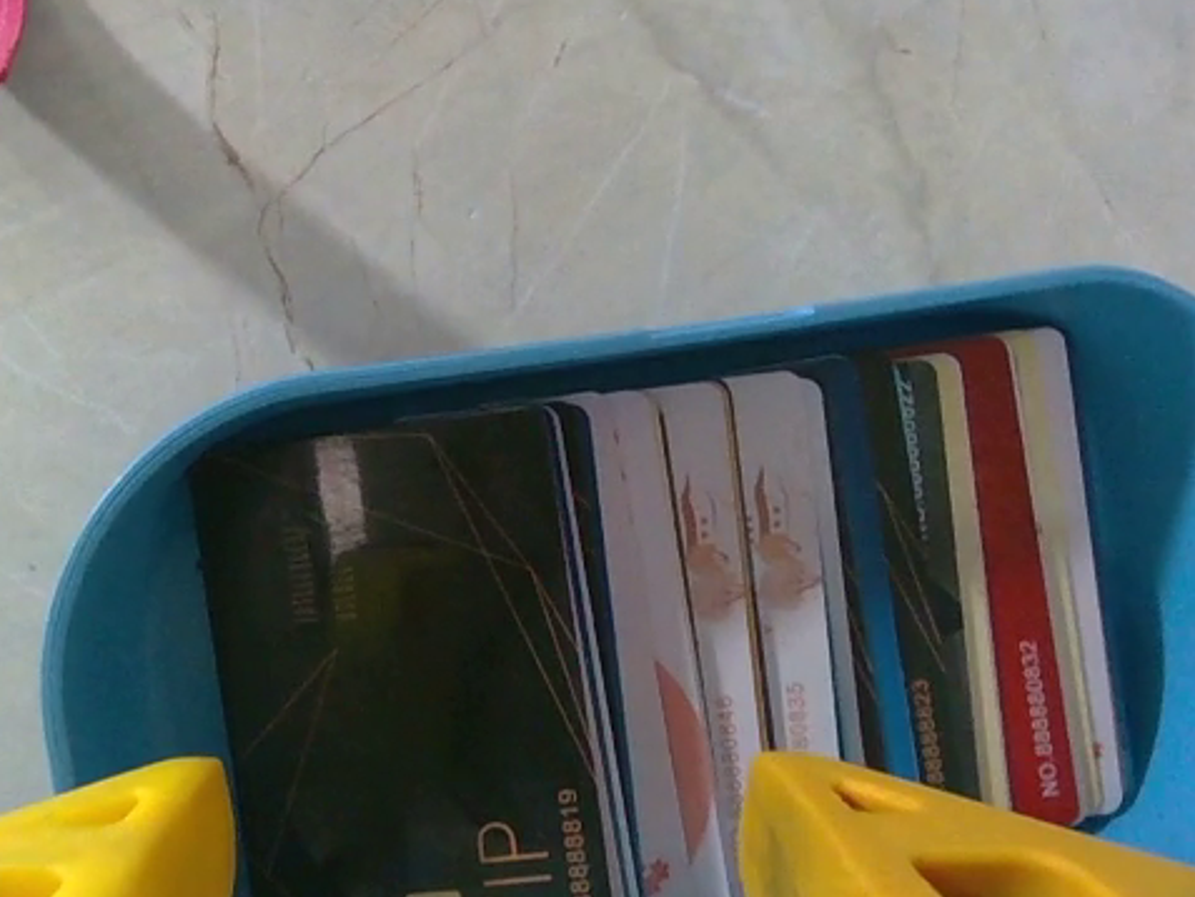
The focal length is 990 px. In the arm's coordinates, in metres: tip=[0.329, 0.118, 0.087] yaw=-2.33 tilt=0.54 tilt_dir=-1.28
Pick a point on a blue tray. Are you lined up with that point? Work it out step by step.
Blue tray: pixel (121, 617)
Going straight down, the gripper lands at: (383, 689)
Offset right in the picture ~ -0.036 m
Offset up in the picture ~ 0.013 m
Picture right, in the arm's axes = (cos(yaw), sin(yaw)) = (cos(-2.33), sin(-2.33)) = (-0.688, -0.725)
Picture up, in the arm's axes = (-sin(yaw), cos(yaw)) = (0.725, -0.688)
Move = offset right * picture right + offset up * picture up = -0.036 * (-0.688, -0.725) + 0.013 * (0.725, -0.688) = (0.034, 0.017) m
New position = tip + move = (0.329, 0.118) + (0.034, 0.017) = (0.363, 0.135) m
Distance to move = sqrt(0.034**2 + 0.017**2) = 0.038 m
Lined up (within 0.02 m)? 0.038 >= 0.02, so no
